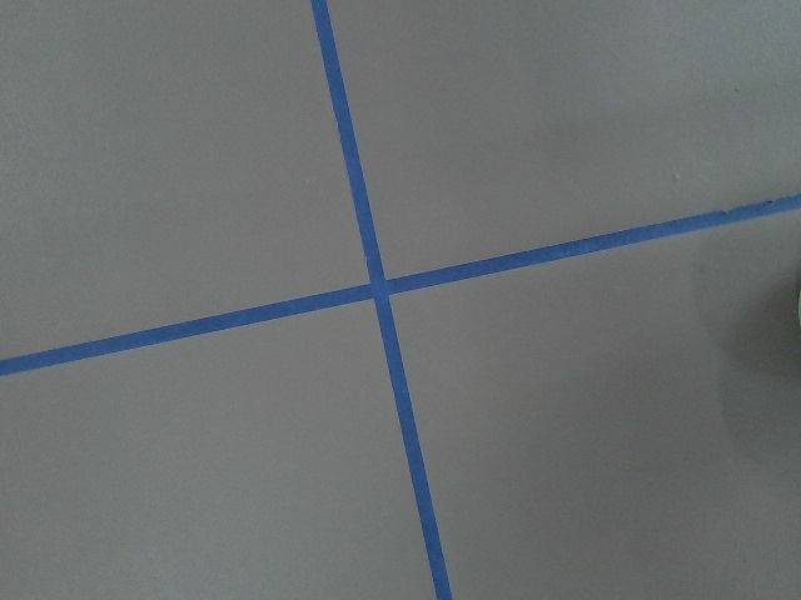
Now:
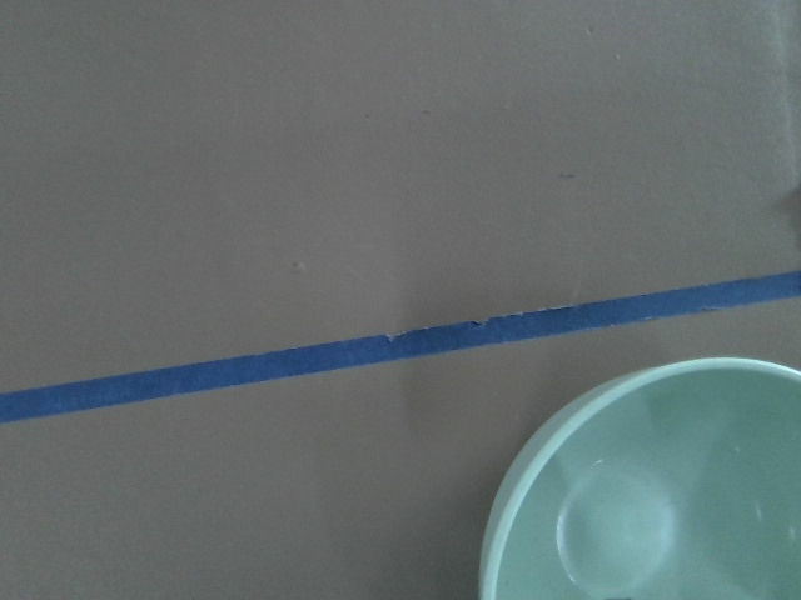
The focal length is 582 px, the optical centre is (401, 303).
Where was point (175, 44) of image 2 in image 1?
[616, 59]
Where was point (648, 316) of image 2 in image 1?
out of view
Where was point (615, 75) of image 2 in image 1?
out of view
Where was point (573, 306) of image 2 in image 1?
out of view
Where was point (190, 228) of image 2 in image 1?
[627, 155]
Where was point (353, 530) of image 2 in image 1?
[715, 314]
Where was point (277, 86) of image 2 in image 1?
[668, 78]
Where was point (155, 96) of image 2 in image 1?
[607, 87]
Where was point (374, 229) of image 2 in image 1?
[721, 152]
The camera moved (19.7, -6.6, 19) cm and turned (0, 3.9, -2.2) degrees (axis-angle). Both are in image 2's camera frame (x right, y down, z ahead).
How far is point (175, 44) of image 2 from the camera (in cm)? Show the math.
Match in image 1: (616, 59)
Lens distortion: small
Without the rotation = (616, 59) rotated by (0, -3.9, 2.2) degrees = (581, 72)
Parallax in x = 581 - 175 = 406 px
Pixels from centre = 581 - 401 = 180 px
Depth = (focal length × move right - pixels from centre × move ahead) / parallax = (582 × 19.7 - 180 × 19) / 406 = (11465.4 - 3420) / 406 = 8045.4 / 406 = 19.8 cm
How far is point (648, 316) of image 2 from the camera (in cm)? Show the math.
Match in image 1: out of view, so can't triangulate
Estimated depth ≈ 21.6 cm
